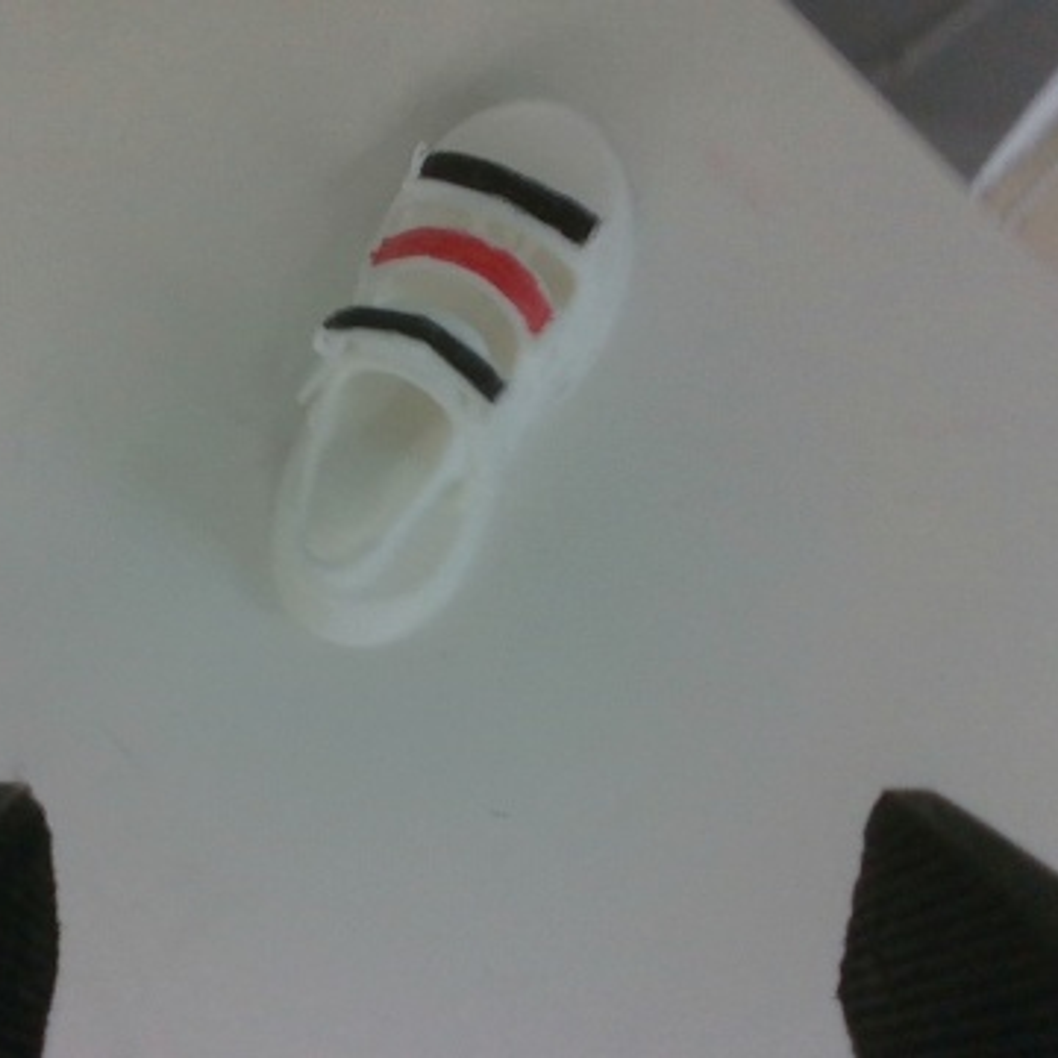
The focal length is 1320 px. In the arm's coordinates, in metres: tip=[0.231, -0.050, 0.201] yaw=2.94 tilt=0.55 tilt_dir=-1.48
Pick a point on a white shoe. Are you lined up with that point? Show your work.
White shoe: at (448, 371)
Going straight down, the gripper lands at: (549, 819)
Offset right in the picture: about -0.014 m
Offset up in the picture: about 0.088 m
Picture right, in the arm's axes = (cos(yaw), sin(yaw)) = (cos(2.94), sin(2.94)) = (-0.980, 0.200)
Picture up, in the arm's axes = (-sin(yaw), cos(yaw)) = (-0.200, -0.980)
Move = offset right * picture right + offset up * picture up = -0.014 * (-0.980, 0.200) + 0.088 * (-0.200, -0.980) = (-0.004, -0.089) m
Target = tip + move = (0.231, -0.050) + (-0.004, -0.089) = (0.227, -0.139) m
Length of the move = sqrt((-0.004)^2 + (-0.089)^2) = 0.089 m
Lined up (within 0.02 m)? 0.089 >= 0.02, so no
